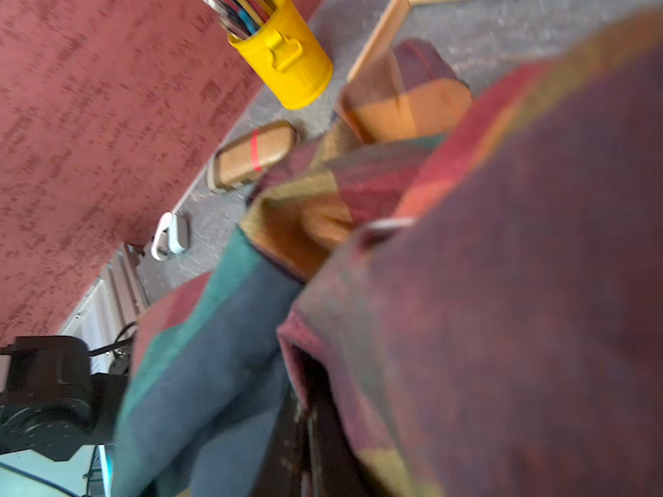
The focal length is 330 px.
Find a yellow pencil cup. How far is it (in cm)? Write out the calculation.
Location: (283, 52)
Edges: (256, 72), (308, 28)
Span in pixels = √((308 - 256)² + (72 - 28)²) = 68 px
Real span ≈ 8.3 cm
Distance from the camera = focal length · real span / span in pixels = 330 · 8.3 / 68 = 40.3 cm
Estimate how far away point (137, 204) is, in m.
0.603
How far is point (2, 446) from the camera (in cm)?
26.5
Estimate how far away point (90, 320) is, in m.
0.557
